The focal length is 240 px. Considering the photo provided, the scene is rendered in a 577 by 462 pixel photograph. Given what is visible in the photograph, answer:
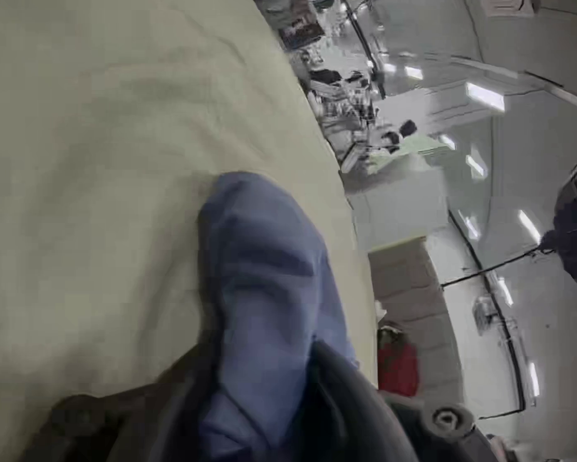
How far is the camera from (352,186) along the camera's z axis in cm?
355.5

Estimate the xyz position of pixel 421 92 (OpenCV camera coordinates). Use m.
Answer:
(3.356, -3.341, 4.624)

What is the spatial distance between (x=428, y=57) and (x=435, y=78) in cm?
102.8

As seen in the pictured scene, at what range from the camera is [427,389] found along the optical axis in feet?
2.336

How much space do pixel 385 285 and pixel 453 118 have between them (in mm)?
5994

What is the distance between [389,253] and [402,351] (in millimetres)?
609

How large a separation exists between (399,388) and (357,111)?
363.5cm

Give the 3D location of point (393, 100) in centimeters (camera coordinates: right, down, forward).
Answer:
(264.8, -316.0, 491.5)

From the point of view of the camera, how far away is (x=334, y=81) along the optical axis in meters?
3.228

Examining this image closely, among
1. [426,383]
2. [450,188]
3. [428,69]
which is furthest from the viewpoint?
[428,69]

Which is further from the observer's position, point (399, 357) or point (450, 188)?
point (450, 188)

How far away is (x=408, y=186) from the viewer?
3.020 meters

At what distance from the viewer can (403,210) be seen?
10.575 feet

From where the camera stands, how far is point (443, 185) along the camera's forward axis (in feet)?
9.516

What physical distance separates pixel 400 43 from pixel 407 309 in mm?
7753

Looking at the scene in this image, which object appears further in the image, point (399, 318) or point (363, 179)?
point (363, 179)

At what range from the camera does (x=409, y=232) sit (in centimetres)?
338.3

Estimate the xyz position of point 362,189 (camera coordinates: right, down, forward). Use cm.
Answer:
(109.7, -60.0, 336.3)

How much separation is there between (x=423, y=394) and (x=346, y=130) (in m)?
3.771

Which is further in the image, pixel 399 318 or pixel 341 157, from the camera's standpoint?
pixel 341 157

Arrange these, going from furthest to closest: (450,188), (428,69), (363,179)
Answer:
(428,69), (363,179), (450,188)

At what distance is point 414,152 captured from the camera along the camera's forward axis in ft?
11.418

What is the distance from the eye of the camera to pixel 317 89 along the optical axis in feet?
10.585
